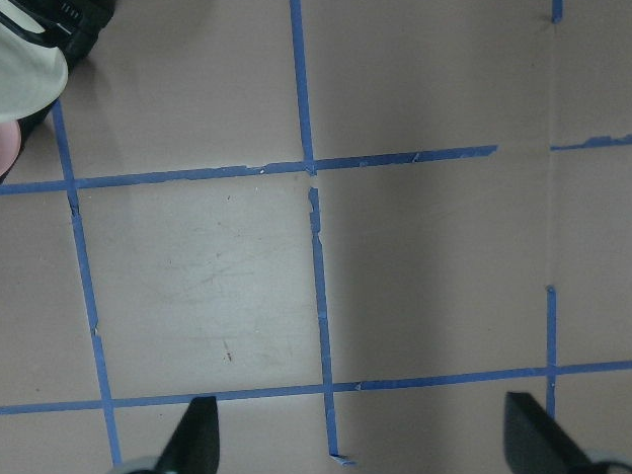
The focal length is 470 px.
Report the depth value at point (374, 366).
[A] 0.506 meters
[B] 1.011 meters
[A]
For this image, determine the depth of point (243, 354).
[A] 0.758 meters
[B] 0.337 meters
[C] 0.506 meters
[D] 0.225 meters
[C]
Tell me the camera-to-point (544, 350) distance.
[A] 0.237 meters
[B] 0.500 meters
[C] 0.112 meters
[B]
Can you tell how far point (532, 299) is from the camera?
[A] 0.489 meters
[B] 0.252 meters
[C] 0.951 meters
[A]
